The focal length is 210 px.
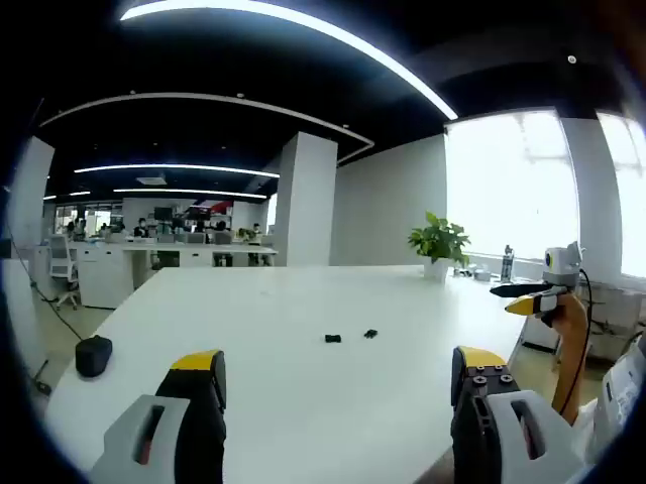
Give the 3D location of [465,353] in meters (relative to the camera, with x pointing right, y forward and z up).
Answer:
(0.069, 0.086, -0.051)

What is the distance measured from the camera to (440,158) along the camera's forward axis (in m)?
2.34

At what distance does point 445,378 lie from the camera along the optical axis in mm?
241

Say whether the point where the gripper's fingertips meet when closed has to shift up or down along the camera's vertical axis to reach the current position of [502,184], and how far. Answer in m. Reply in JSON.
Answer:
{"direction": "up", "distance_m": 0.844}

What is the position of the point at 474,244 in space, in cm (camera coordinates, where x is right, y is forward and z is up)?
(168.2, 210.8, 11.0)

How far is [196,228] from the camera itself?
4.28 m

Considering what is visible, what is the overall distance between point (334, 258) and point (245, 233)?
2.37 meters

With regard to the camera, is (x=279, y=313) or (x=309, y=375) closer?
(x=309, y=375)

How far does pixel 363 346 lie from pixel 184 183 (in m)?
6.16

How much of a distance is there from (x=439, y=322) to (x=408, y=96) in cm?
272.4

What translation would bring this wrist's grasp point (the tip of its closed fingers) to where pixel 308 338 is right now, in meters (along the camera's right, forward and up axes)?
(-0.041, 0.253, -0.108)

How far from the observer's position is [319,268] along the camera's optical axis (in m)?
1.26

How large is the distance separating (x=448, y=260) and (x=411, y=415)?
101.8 cm

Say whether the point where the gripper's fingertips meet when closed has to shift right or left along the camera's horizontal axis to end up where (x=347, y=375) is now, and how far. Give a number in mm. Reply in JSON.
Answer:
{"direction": "right", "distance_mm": 25}

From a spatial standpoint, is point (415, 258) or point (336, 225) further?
point (336, 225)

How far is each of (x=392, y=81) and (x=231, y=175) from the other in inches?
169.39

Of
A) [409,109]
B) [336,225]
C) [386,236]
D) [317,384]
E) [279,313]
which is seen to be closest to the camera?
[317,384]

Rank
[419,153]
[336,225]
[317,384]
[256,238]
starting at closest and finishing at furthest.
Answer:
[317,384] → [419,153] → [336,225] → [256,238]

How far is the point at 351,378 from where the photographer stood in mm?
259

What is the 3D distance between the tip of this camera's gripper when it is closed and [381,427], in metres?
0.15

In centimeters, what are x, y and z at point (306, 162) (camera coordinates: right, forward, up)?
(-38.1, 299.8, 136.8)

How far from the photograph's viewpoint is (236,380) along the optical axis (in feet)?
0.73

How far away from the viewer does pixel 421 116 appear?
237.1 centimetres

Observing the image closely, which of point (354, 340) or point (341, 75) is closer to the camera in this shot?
point (354, 340)

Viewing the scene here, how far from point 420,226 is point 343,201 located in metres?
1.83

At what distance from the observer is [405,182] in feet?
9.38

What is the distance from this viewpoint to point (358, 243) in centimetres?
371.0
